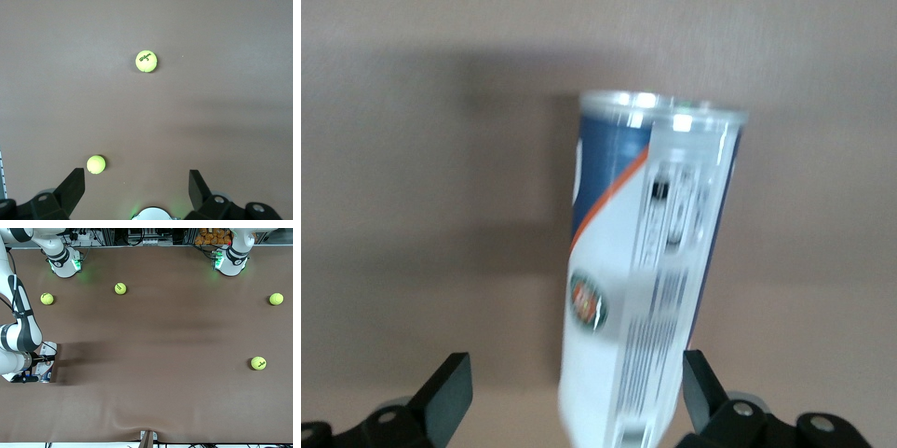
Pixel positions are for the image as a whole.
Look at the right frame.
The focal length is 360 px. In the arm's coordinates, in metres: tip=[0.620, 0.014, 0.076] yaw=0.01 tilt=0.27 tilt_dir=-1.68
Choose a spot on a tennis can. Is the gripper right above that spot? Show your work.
Tennis can: at (645, 281)
Spot straight below the gripper: (580, 333)
Offset right in the image ≈ 0.030 m
Offset up in the image ≈ 0.034 m
Image right, in the arm's axes = (cos(yaw), sin(yaw)) = (cos(0.01), sin(0.01)) = (1.000, 0.010)
Image up, in the arm's axes = (-sin(yaw), cos(yaw)) = (-0.010, 1.000)
Move = offset right × image right + offset up × image up = 0.030 × (1.000, 0.010) + 0.034 × (-0.010, 1.000) = (0.030, 0.034) m
Goal = tip + move = (0.620, 0.014) + (0.030, 0.034) = (0.650, 0.048) m
Distance to move = √(0.030² + 0.034²) = 0.045 m
Lined up (within 0.02 m)? 0.045 ≥ 0.02, so no
